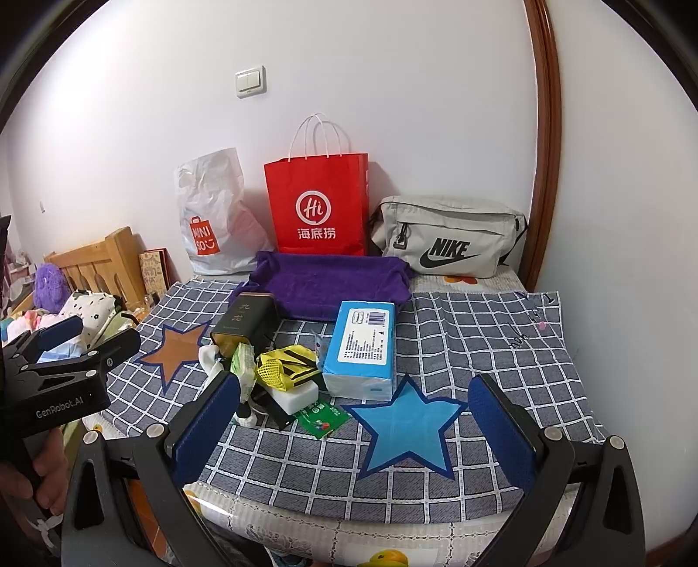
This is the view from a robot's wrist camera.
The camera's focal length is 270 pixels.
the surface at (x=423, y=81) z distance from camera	0.503 metres
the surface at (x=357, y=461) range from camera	0.281 metres
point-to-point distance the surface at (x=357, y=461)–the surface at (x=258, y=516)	0.141 metres
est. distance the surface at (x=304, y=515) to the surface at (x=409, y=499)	0.118 metres
